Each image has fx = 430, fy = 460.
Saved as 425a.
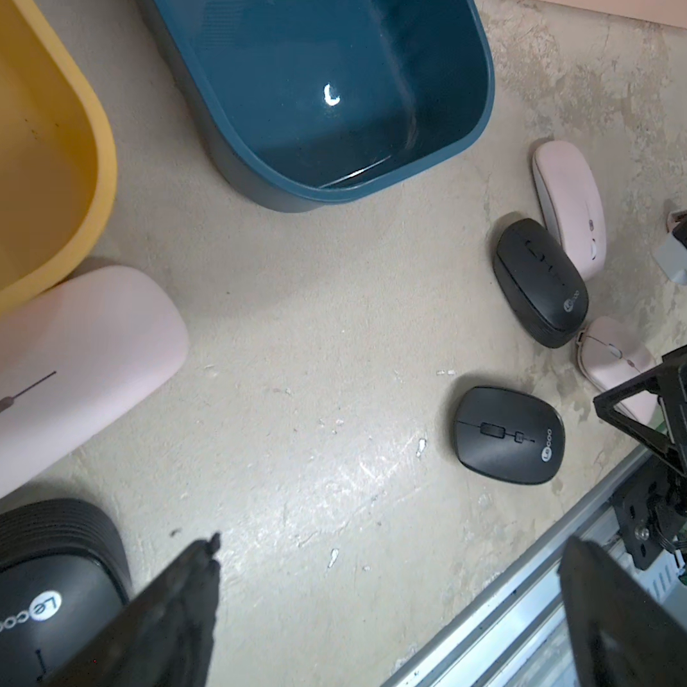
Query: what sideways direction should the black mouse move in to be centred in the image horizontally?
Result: Left.
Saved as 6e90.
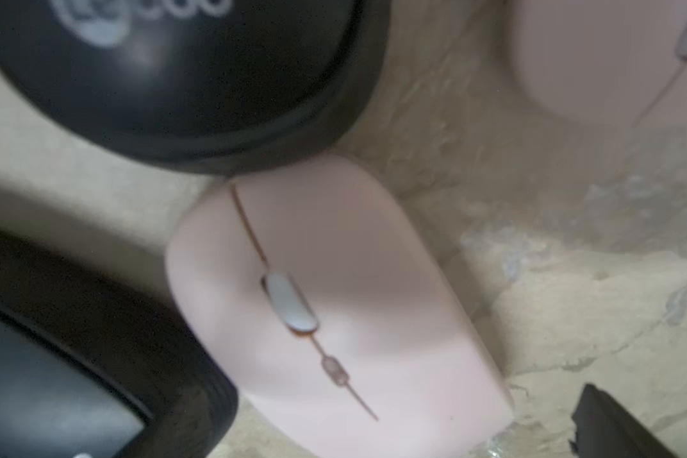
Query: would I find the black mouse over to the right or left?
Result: Left.
